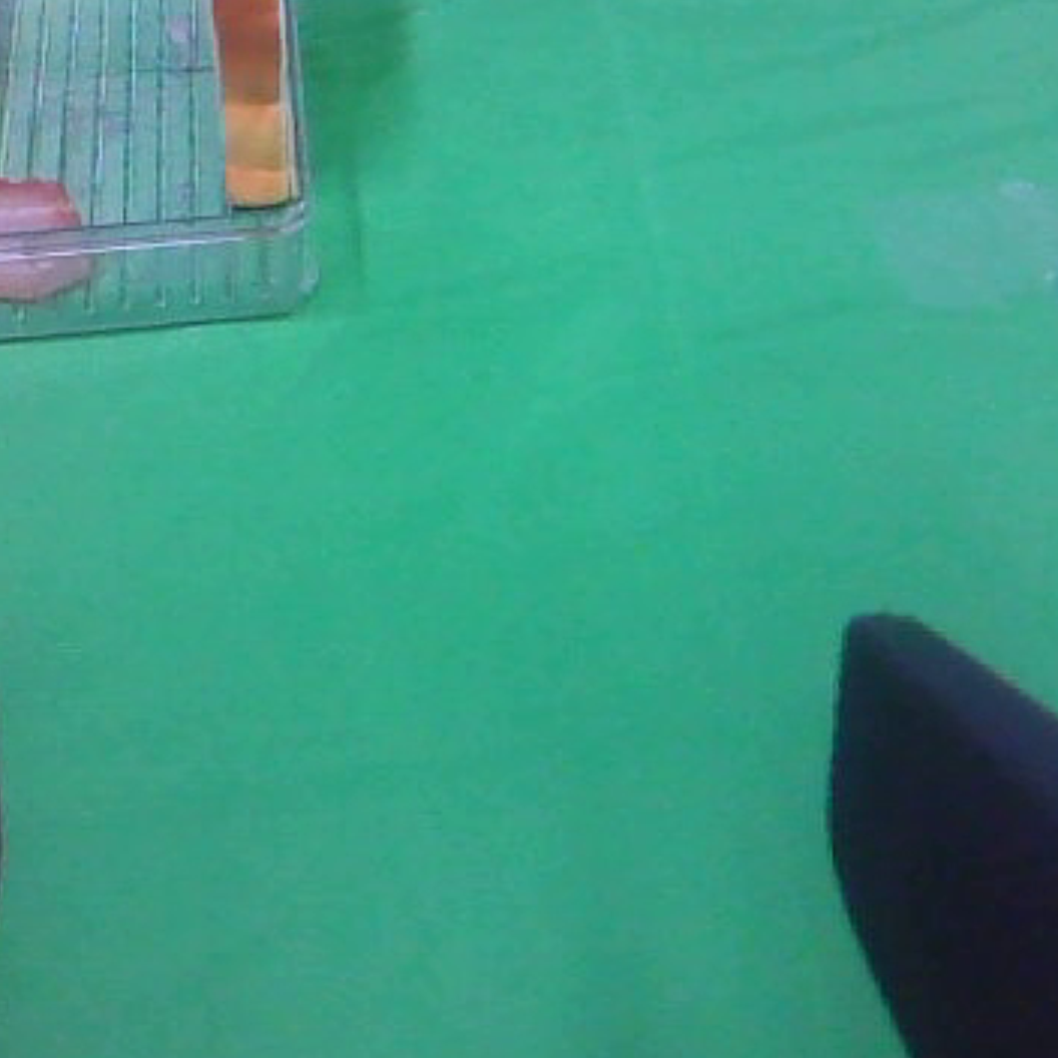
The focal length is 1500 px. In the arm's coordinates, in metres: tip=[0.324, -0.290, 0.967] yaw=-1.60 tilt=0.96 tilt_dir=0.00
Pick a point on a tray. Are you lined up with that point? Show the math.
Tray: at (127, 266)
Where the gripper would land, going straight down: below the image
Offset right in the image ≈ -0.082 m
Offset up in the image ≈ 0.230 m
Image right, in the arm's axes = (cos(yaw), sin(yaw)) = (cos(-1.60), sin(-1.60)) = (-0.029, -1.000)
Image up, in the arm's axes = (-sin(yaw), cos(yaw)) = (1.000, -0.029)
Move = offset right · image right + offset up · image up = -0.082 · (-0.029, -1.000) + 0.230 · (1.000, -0.029) = (0.232, 0.075) m
Target = tip + move = (0.324, -0.290) + (0.232, 0.075) = (0.556, -0.215) m
Length of the move = √(0.232² + 0.075²) = 0.244 m
Lined up (within 0.02 m)? 0.244 ≥ 0.02, so no
